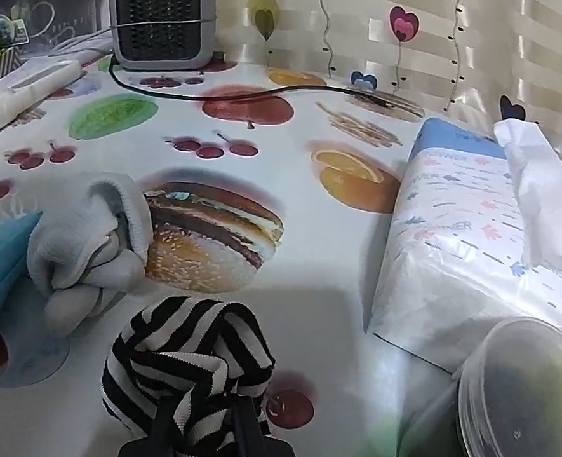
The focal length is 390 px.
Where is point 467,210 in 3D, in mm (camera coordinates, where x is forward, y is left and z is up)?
(149, -77, 11)

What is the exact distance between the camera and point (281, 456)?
0.265 feet

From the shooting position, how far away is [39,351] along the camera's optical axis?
143 mm

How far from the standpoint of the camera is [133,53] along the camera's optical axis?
407 mm

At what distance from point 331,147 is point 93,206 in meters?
0.208

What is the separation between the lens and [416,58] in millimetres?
506

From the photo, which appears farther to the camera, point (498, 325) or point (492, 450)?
point (498, 325)

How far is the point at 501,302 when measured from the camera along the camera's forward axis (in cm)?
13.0

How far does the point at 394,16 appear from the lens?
1.551 feet

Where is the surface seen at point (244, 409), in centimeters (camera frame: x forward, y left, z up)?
(9.8, 0.9, -4.9)

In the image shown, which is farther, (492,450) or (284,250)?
(284,250)

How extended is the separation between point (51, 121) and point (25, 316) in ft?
0.781

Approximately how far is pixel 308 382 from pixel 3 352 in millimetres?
140

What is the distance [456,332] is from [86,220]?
0.157 meters

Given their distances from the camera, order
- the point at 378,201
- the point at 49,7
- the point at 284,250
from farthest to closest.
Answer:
the point at 49,7, the point at 378,201, the point at 284,250

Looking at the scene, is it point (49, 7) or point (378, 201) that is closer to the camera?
point (378, 201)

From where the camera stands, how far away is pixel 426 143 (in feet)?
0.692

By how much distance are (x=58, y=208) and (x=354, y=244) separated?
15.7 cm

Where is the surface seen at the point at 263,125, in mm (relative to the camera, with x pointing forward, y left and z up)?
(326, 12, 88)

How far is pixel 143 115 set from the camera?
328 mm

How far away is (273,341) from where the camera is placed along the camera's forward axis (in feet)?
0.546

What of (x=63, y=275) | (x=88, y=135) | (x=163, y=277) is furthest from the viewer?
(x=88, y=135)

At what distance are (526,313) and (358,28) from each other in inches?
18.72
